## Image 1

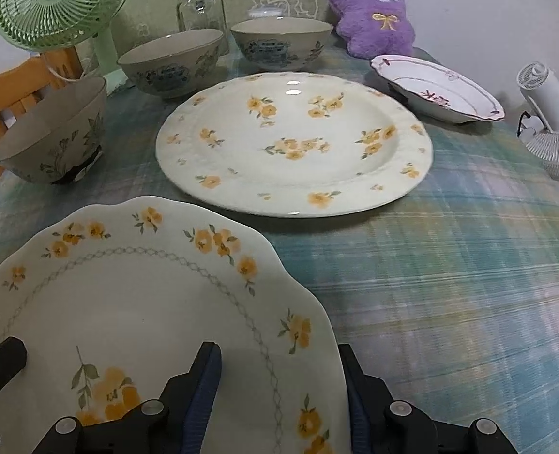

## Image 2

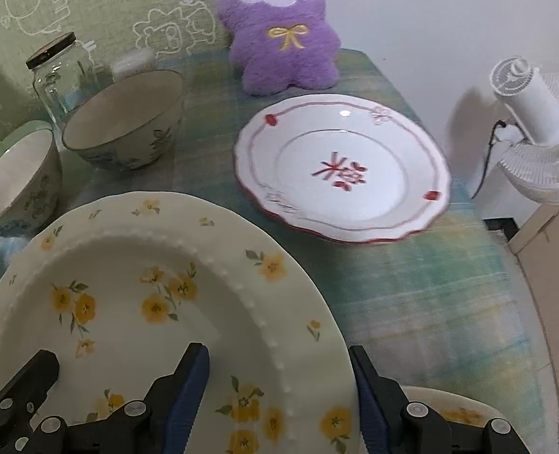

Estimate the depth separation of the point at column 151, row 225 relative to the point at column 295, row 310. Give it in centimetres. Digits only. 2.4
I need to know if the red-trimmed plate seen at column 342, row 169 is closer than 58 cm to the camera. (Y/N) Y
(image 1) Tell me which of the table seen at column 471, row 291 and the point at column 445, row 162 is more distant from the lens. point at column 445, row 162
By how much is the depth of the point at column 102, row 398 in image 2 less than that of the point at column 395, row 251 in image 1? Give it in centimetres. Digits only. 7.1
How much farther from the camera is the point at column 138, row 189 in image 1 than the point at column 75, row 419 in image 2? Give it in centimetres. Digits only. 12.4
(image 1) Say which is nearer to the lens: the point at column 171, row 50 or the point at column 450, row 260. point at column 450, row 260
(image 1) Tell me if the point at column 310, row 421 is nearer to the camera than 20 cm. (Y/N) Y
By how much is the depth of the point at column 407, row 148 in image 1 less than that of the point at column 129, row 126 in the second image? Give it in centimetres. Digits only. 8.4
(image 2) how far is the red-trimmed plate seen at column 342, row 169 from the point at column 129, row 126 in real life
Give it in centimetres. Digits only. 22.1
